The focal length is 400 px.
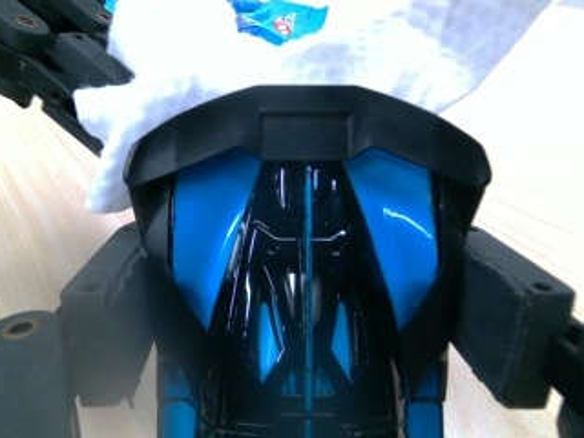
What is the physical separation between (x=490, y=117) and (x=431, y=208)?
0.769 feet

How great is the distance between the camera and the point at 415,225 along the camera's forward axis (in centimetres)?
7.6

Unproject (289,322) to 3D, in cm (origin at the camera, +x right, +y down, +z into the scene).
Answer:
(-0.1, 1.9, 7.5)

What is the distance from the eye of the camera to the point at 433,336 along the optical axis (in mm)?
77

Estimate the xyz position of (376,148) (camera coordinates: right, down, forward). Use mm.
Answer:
(15, -13, 72)

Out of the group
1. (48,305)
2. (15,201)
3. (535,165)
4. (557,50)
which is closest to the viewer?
(48,305)

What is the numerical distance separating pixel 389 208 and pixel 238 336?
37mm

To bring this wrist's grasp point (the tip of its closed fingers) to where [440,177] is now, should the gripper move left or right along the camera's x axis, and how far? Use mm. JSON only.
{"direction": "right", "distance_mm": 28}

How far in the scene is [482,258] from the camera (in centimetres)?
7.6

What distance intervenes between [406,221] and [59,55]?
0.09 metres

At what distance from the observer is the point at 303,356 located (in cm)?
7.5

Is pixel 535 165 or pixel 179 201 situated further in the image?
pixel 535 165

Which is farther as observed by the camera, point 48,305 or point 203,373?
point 48,305

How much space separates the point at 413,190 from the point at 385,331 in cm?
2.7

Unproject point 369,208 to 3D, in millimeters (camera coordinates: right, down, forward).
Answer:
(14, -2, 74)

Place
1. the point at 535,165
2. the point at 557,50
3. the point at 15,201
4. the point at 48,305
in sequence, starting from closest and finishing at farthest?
the point at 48,305 < the point at 535,165 < the point at 15,201 < the point at 557,50

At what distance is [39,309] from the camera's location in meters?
0.21

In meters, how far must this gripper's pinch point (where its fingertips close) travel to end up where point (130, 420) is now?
0.12

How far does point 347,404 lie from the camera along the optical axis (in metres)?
0.08

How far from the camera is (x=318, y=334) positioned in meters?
0.07

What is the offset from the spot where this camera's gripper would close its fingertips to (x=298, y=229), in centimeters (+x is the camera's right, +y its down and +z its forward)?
(0.2, -0.4, -3.8)

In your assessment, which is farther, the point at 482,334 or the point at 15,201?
the point at 15,201

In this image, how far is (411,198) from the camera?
7.5 cm

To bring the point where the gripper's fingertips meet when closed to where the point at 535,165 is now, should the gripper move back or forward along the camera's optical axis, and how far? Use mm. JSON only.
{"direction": "forward", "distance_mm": 129}

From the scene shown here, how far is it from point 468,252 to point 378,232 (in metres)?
0.02

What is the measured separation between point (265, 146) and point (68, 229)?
0.23m

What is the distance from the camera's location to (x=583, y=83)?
11.42 inches
